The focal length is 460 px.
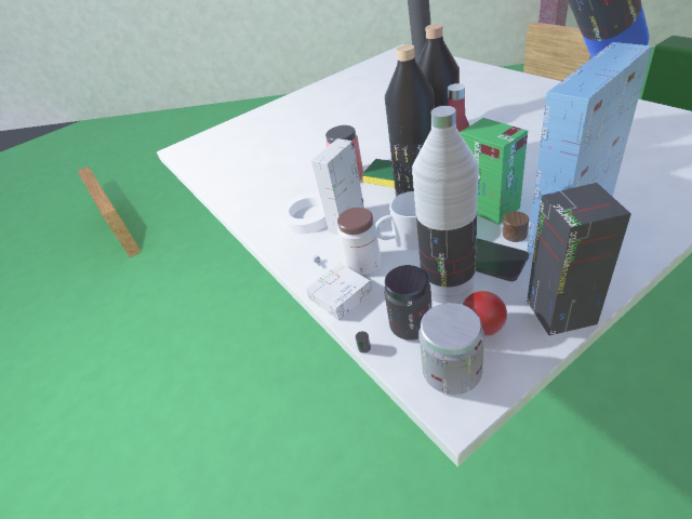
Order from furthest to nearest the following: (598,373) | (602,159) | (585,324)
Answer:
(598,373), (602,159), (585,324)

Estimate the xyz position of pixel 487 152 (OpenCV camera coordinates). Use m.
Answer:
(0.245, -0.185, 0.794)

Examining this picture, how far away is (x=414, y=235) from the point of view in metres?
0.83

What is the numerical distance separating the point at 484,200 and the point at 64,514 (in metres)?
1.69

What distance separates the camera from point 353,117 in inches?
52.00

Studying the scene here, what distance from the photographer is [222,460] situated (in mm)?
1584

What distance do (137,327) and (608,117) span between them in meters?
2.08

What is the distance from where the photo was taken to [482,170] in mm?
823

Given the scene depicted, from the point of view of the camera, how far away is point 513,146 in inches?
30.57

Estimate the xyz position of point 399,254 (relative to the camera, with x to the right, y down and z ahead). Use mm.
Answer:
(100, -9, 854)

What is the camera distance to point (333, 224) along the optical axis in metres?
0.91

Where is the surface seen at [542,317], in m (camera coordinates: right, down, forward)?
(0.290, 0.085, 0.676)

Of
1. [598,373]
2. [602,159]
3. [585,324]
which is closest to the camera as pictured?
[585,324]

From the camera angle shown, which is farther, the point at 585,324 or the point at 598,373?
the point at 598,373

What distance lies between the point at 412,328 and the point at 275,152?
0.74 m

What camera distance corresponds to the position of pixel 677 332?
1.65 meters

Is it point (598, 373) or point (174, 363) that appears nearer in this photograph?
point (598, 373)

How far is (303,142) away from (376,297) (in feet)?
2.09

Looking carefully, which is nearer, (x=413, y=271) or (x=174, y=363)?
(x=413, y=271)

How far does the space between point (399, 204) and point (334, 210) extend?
124 millimetres

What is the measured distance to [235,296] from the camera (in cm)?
218.4

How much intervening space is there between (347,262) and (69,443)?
1.56m

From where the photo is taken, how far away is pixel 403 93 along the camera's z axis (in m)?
0.78
